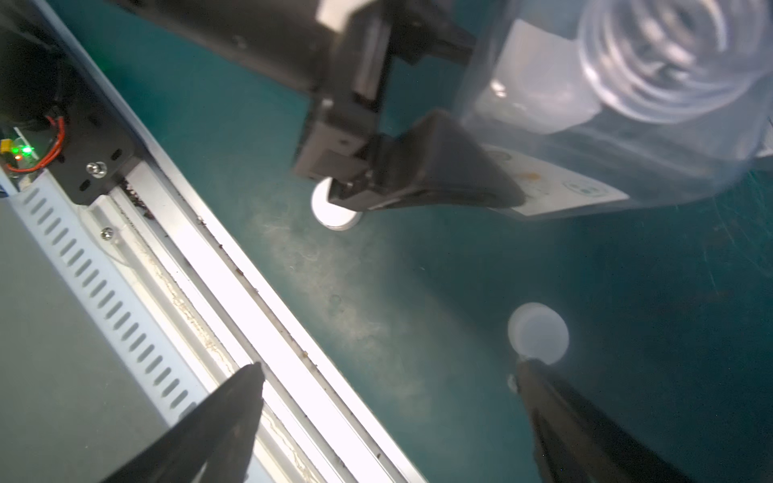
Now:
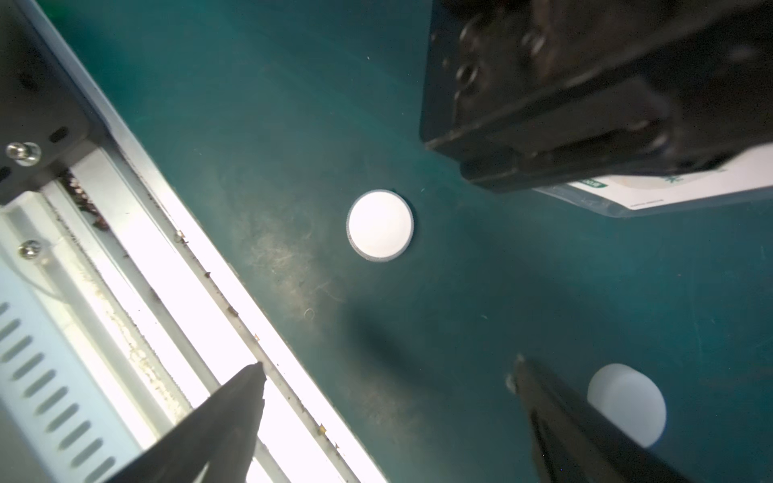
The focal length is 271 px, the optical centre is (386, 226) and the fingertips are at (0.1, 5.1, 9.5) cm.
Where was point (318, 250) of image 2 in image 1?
[294, 224]
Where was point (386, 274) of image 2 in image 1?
[347, 238]
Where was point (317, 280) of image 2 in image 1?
[294, 246]
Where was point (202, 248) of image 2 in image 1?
[215, 227]
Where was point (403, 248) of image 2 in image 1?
[356, 220]
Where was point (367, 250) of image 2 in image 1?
[327, 222]
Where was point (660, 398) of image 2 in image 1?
[563, 325]
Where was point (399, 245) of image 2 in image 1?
[350, 218]
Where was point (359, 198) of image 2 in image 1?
[318, 183]
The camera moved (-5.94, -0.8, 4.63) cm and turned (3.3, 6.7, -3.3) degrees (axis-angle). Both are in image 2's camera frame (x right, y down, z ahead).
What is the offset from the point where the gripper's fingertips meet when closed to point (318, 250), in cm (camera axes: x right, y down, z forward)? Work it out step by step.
Match in image 1: (294, 224)
Lens distortion: small
Corrected for the turn = (294, 224) rotated by (-3.3, -6.7, 3.3) degrees = (257, 233)
Shift in x = 257 - 318 = -61 px
Pixels from centre = 257 - 386 = -129 px
Depth = (focal length * move right - pixels from centre * move ahead) / shift = (271 * (-5.94) - (-129) * 4.63) / (-61) = (-1609.74 - (-597.27)) / (-61) = -1012.47 / (-61) = 16.6 cm
Right of the camera = (x - centre x) * depth / focal length = (318 - 386) * 16.6 / 271 = -4.2 cm
Down from the camera = (y - centre y) * depth / focal length = (250 - 226) * 16.6 / 271 = 1.5 cm
Offset = (right, down, depth) - fingertips = (-4.2, 1.5, 16.6) - (0.1, 5.1, 9.5) = (-4.3, -3.6, 7.1) cm
Between the fingers? no
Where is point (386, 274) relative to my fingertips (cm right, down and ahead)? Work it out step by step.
Match in image 1: (347, 238)
Lens distortion: small
Corrected for the turn = (347, 238) rotated by (-3.3, -6.7, 3.3) degrees = (313, 251)
Shift in x = 313 - 386 = -73 px
Pixels from centre = 313 - 386 = -73 px
Depth = (focal length * move right - pixels from centre * move ahead) / shift = (271 * (-5.94) - (-73) * 4.63) / (-73) = (-1609.74 - (-337.99)) / (-73) = -1271.75 / (-73) = 17.4 cm
Right of the camera ~ 0.0 cm
Down from the camera ~ 2.8 cm
Offset = (right, down, depth) - fingertips = (0.0, 2.8, 17.4) - (0.1, 5.1, 9.5) = (-0.1, -2.3, 7.9) cm
Between the fingers? no
